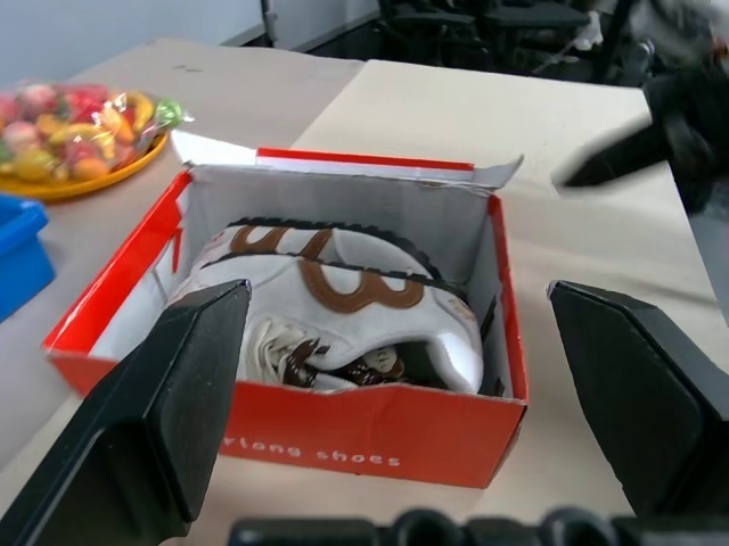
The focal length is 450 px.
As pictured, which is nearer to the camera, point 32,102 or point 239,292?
point 239,292

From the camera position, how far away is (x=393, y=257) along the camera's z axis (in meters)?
0.244

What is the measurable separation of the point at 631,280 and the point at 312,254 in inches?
9.53

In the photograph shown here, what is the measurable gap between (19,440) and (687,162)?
0.377m

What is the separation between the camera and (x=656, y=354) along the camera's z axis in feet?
0.224

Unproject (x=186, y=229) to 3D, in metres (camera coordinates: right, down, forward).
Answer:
(-0.111, -0.028, 0.284)

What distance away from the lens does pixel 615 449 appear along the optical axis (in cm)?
7.8

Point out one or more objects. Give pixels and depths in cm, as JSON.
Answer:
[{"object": "white shoes", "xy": [342, 313], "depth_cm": 20.5}]

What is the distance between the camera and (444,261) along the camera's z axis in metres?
0.295

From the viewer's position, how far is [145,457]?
0.061m

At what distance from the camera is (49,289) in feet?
1.057

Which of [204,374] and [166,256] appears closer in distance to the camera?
[204,374]

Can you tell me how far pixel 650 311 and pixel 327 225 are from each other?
0.203m

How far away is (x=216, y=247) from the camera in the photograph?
0.866ft

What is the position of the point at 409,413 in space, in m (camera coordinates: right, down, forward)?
(0.019, 0.056, 0.178)

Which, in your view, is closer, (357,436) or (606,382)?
(606,382)

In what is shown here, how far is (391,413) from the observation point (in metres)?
0.180

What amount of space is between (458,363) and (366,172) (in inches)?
5.58
